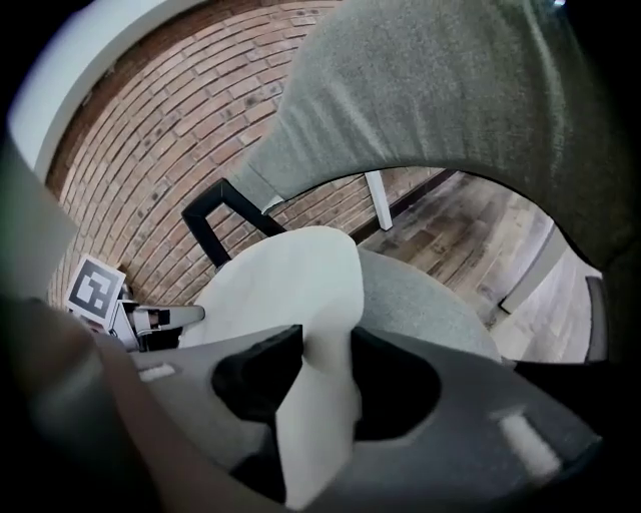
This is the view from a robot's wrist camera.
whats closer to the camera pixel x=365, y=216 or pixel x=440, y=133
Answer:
pixel x=440, y=133
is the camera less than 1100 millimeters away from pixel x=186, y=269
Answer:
Yes.
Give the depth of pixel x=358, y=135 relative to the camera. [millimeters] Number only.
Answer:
181
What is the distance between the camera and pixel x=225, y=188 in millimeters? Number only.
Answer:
246
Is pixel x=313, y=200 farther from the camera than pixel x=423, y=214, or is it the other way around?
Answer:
pixel x=423, y=214
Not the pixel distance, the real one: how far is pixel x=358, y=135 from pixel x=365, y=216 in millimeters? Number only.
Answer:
659
